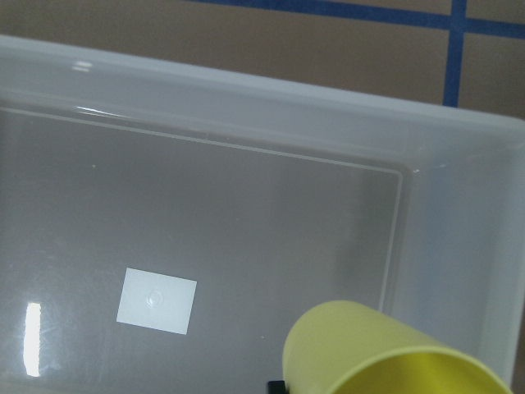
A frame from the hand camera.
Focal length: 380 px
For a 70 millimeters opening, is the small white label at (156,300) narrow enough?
yes

